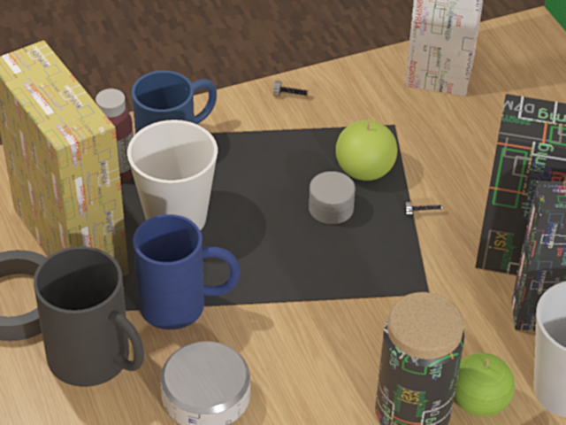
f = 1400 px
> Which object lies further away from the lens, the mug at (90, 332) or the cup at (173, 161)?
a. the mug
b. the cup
b.
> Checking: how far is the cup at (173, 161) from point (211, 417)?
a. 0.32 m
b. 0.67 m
a.
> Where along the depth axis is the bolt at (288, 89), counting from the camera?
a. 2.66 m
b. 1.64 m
b.
